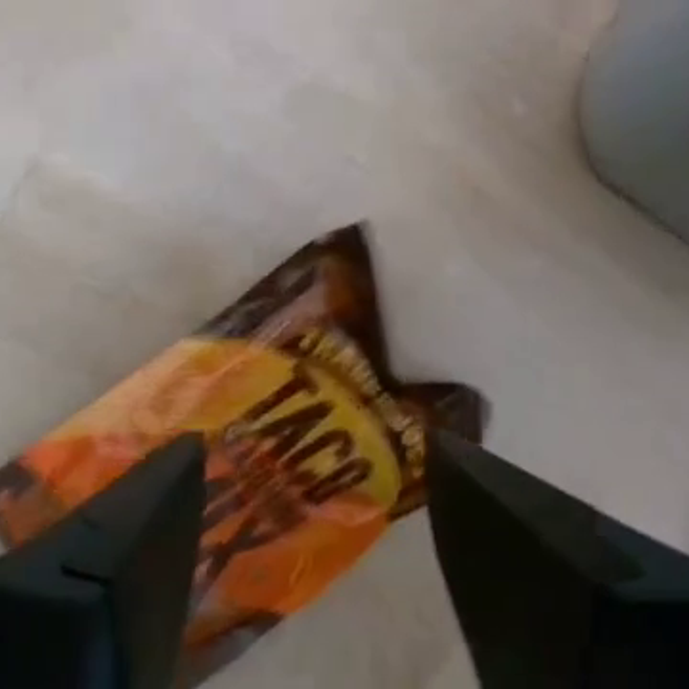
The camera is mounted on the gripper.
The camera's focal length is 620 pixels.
* **depth at the packet at (276, 381):** 0.14 metres
